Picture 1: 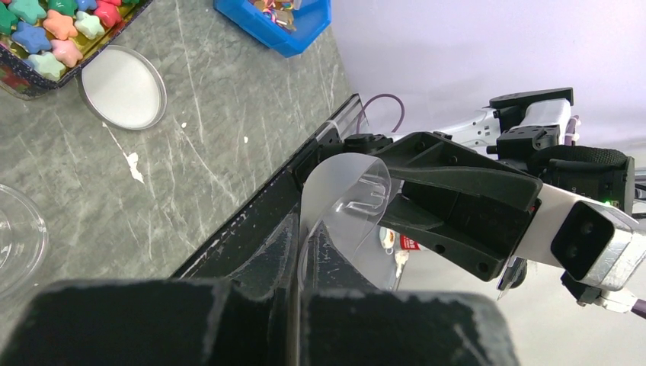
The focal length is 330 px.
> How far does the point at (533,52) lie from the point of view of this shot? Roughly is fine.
66 cm
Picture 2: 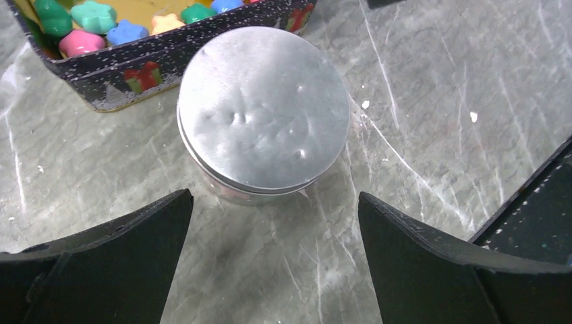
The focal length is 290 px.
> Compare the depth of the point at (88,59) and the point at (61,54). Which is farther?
the point at (61,54)
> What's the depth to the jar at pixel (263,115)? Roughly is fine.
13 cm
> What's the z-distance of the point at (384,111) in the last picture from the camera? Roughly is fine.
23 cm
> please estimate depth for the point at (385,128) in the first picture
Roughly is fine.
89 cm
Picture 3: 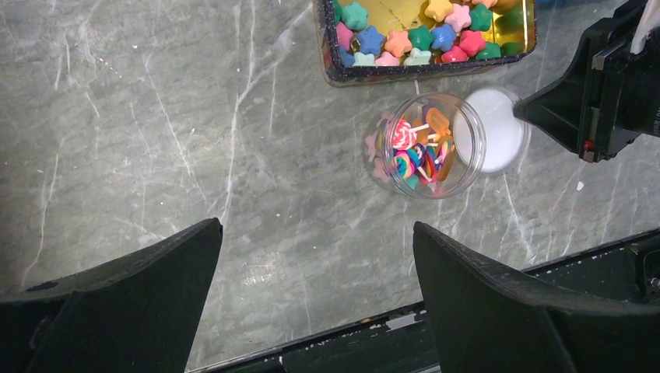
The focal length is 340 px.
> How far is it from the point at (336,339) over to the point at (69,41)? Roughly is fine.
33 cm
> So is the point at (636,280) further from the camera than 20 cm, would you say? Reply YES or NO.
YES
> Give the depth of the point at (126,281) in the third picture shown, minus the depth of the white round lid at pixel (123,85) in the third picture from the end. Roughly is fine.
-26 cm
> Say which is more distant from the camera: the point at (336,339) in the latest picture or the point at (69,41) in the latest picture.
the point at (336,339) in the latest picture
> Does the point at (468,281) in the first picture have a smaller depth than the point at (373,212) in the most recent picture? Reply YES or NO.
NO
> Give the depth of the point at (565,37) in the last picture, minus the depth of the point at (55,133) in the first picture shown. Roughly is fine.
5 cm
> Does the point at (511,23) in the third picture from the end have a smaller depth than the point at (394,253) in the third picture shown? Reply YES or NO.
NO
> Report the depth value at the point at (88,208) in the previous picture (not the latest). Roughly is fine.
17 cm
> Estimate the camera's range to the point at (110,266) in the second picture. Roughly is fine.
8 cm
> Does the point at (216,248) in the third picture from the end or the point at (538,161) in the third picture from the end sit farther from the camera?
the point at (216,248) in the third picture from the end
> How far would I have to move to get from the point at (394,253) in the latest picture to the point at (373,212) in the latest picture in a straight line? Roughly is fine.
5 cm
